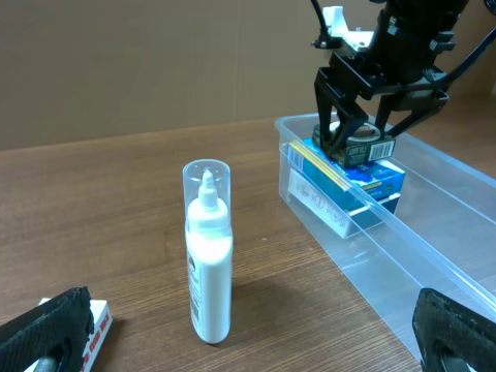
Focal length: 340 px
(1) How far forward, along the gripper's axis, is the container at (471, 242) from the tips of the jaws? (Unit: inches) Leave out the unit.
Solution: 9.3
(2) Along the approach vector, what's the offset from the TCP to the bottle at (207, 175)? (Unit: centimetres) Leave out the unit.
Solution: 11.4
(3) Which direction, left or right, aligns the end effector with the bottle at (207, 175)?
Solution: left
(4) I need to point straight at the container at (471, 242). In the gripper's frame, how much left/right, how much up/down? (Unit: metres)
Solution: right: 0.242, down: 0.146
